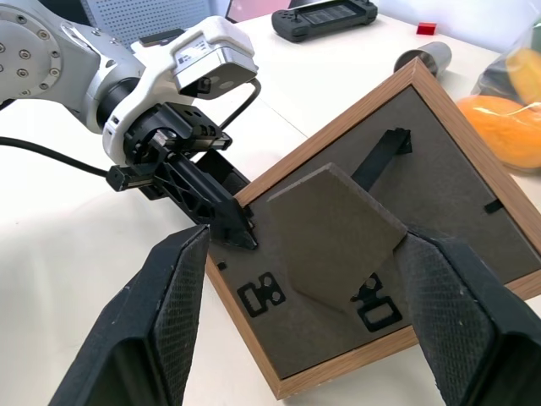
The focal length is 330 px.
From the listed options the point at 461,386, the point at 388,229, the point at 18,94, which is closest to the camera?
the point at 461,386

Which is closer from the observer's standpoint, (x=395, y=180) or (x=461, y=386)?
(x=461, y=386)

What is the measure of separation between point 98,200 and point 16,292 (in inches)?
4.55

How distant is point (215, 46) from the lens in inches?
7.39

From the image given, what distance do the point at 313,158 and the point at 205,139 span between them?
80mm

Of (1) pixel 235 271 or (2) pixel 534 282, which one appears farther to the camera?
(1) pixel 235 271

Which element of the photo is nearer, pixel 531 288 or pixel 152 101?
pixel 531 288

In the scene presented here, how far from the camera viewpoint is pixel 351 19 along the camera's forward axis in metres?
0.71

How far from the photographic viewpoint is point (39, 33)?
0.20 m

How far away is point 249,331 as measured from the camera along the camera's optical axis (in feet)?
0.66

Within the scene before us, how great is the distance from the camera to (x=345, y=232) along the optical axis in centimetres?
11.3

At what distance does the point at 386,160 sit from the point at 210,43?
0.12m

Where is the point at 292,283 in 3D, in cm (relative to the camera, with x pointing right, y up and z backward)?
(1.2, -3.6, -14.9)

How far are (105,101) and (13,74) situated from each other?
0.05 meters

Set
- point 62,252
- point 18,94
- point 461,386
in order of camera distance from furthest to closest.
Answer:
point 62,252
point 18,94
point 461,386

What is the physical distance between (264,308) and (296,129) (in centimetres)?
29.9

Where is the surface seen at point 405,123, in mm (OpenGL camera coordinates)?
(64, 37, -152)

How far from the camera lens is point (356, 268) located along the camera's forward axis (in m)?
0.12

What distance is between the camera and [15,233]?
1.103 ft

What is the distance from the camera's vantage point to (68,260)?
317 mm

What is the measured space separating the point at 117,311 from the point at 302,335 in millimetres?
144

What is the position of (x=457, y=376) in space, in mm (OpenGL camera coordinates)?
(39, -35, -67)

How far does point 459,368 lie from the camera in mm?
66
